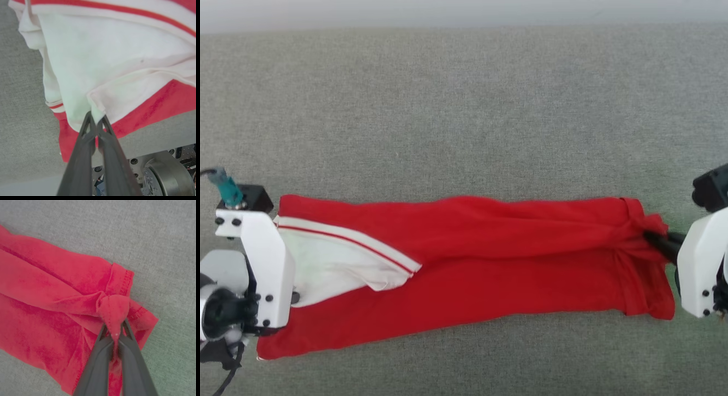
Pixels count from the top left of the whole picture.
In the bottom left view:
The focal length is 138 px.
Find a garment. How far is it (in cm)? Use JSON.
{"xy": [17, 286], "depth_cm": 13.1}
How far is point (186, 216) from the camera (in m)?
0.15
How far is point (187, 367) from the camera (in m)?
0.12
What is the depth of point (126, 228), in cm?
15.2
